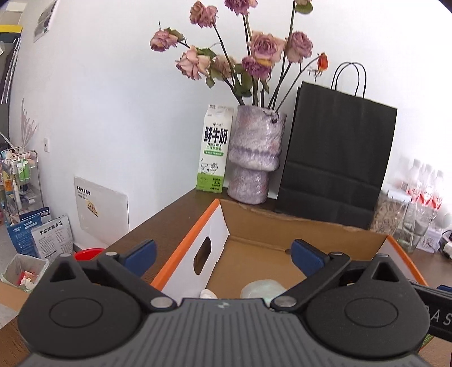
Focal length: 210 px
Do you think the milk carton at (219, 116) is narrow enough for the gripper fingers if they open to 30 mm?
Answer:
No.
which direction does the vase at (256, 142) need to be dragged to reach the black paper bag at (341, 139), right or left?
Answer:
Right.
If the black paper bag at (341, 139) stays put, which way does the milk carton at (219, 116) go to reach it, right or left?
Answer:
Right.
